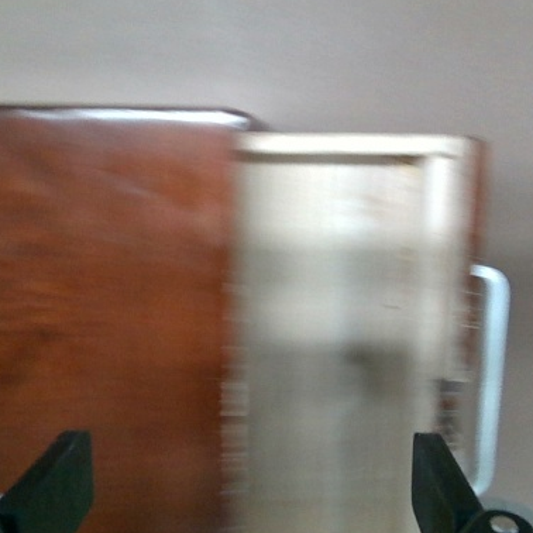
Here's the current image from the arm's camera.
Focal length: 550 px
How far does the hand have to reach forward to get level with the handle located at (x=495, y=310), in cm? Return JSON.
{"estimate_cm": 33.6}
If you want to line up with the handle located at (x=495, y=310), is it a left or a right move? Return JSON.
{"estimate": "right"}
